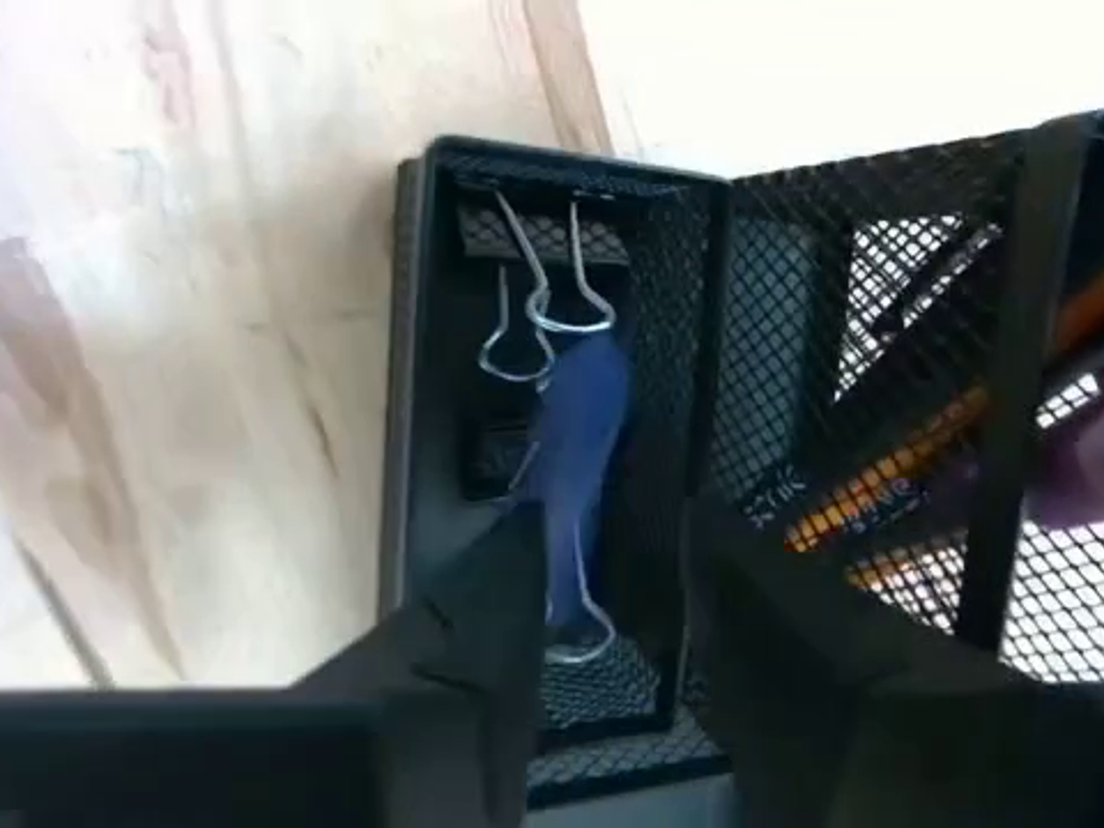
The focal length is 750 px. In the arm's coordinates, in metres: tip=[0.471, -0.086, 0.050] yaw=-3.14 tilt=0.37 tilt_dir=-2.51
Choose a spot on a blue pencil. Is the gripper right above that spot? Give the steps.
Blue pencil: at (583, 449)
Going straight down, the gripper lands at: (545, 474)
Gap right in the picture ~ 0.008 m
Gap up in the picture ~ 0.005 m
Picture right, in the arm's axes = (cos(yaw), sin(yaw)) = (cos(-3.14), sin(-3.14)) = (-1.000, -0.002)
Picture up, in the arm's axes = (-sin(yaw), cos(yaw)) = (0.002, -1.000)
Move = gap right * picture right + gap up * picture up = 0.008 * (-1.000, -0.002) + 0.005 * (0.002, -1.000) = (-0.008, -0.005) m
Target = tip + move = (0.471, -0.086) + (-0.008, -0.005) = (0.463, -0.091) m
Length of the move = sqrt((-0.008)**2 + (-0.005)**2) = 0.009 m
Lined up (within 0.02 m)? 0.009 < 0.02, so yes
